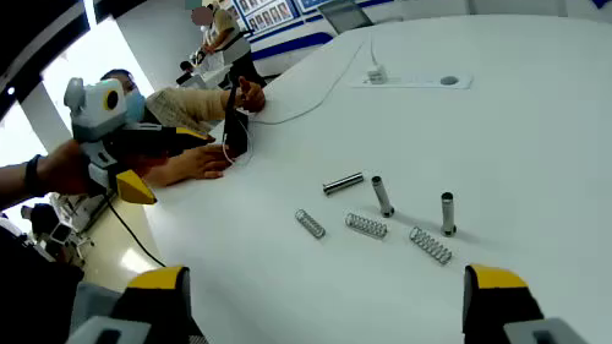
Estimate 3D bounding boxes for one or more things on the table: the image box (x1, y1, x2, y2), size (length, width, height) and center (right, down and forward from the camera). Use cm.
metal pin: [442, 192, 457, 236], [1.2, 1.1, 5.5], [13.6, 4.7, 21.7] cm

